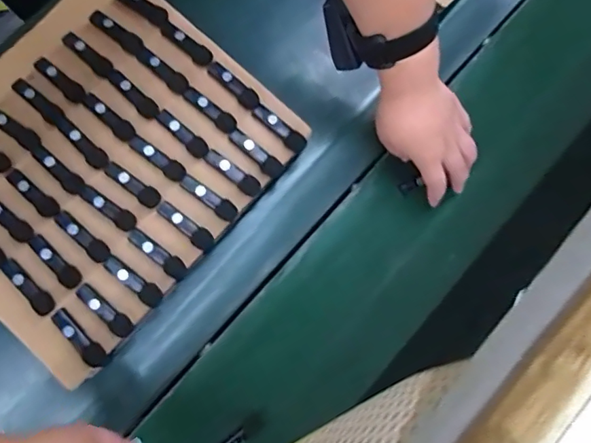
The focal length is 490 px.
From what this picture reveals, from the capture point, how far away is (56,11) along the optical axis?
481 mm

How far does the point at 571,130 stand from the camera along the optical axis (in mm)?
688

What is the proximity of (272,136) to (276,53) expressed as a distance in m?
0.149

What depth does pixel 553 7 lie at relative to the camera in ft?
2.271

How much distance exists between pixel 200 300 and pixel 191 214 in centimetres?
12.1

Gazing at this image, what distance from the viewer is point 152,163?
0.481 metres

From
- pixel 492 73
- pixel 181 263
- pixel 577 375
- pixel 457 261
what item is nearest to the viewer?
pixel 577 375

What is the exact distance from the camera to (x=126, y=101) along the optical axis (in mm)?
484

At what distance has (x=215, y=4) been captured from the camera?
59.5 cm

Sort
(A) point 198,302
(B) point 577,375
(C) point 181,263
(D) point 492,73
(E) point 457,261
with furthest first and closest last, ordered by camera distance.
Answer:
1. (D) point 492,73
2. (E) point 457,261
3. (A) point 198,302
4. (C) point 181,263
5. (B) point 577,375

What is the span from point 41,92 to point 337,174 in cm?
34.2

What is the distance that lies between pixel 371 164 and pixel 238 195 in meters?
0.178

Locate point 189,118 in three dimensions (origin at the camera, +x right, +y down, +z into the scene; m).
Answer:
(-0.110, -0.107, 0.491)

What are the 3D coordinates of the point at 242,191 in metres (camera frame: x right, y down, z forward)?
(-0.055, -0.031, 0.492)

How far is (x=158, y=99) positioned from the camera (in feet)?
1.603

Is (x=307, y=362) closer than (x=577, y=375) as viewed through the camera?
No

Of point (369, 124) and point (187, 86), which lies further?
point (369, 124)

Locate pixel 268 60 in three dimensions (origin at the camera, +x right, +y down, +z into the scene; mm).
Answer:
(-34, -204, 602)

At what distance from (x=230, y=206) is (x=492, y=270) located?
0.306m

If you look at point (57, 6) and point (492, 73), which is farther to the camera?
point (492, 73)

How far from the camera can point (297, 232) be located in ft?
1.913

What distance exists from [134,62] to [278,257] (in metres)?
0.271

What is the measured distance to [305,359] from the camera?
23.40 inches
